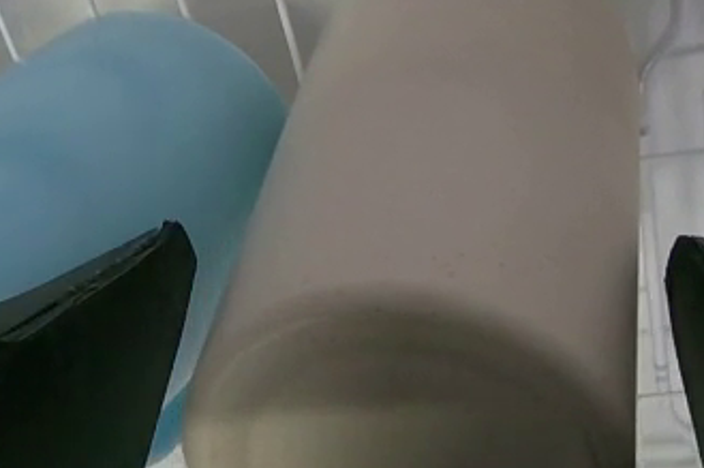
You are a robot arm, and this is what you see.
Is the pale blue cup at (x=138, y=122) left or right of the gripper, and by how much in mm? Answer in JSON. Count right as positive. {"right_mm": -65}
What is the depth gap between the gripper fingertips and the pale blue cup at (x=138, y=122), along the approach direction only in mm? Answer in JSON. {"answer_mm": 38}
